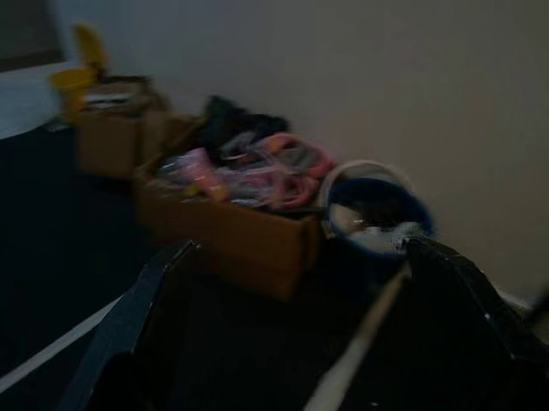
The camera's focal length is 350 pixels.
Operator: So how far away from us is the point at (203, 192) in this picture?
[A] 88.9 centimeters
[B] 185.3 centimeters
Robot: [A]
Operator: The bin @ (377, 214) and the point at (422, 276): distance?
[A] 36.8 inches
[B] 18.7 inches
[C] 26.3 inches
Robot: [A]
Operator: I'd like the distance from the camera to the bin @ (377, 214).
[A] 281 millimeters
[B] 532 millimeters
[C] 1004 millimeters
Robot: [C]
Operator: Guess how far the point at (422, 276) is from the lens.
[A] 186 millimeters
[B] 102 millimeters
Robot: [B]
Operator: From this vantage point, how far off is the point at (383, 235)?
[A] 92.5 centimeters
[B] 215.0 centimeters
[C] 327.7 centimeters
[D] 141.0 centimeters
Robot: [A]
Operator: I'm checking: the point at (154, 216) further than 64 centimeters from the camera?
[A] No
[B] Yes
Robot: [B]
